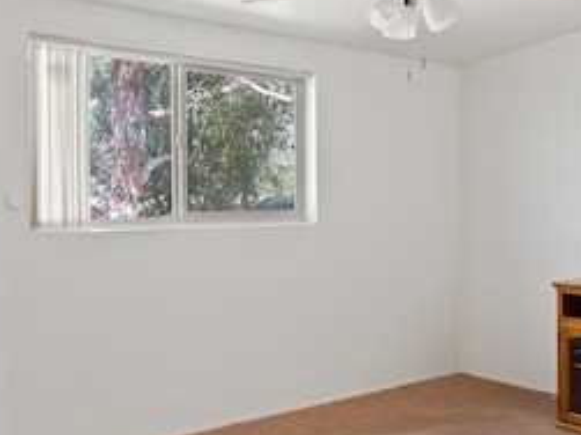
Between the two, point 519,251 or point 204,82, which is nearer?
point 204,82

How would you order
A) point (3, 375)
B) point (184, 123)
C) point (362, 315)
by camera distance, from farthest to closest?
1. point (362, 315)
2. point (184, 123)
3. point (3, 375)

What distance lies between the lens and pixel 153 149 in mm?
3673

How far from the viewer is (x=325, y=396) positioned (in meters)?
4.36

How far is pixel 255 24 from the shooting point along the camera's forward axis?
151 inches

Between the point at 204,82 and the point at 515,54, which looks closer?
the point at 204,82

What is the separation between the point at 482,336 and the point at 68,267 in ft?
10.1

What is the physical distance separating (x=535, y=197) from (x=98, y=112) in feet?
9.57

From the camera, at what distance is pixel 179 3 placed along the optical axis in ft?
11.2

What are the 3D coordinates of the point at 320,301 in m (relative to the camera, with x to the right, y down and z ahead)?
(0.17, 0.52, 4.34)

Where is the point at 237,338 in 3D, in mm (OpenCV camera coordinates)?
(-319, 687, 3928)

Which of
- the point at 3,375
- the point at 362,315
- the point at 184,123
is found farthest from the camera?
the point at 362,315

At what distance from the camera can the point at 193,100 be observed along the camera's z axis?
384 cm

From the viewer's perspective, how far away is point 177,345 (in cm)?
367

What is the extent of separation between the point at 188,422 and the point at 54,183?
1479mm

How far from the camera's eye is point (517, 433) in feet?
12.6

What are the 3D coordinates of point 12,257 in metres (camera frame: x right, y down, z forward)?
(-1.29, 0.19, 3.08)

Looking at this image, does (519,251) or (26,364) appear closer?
(26,364)

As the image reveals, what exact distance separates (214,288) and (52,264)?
95 centimetres

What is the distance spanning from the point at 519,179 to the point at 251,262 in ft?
6.63

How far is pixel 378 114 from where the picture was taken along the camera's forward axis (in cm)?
468

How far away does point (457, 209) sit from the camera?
204 inches

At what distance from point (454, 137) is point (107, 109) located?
8.93 ft
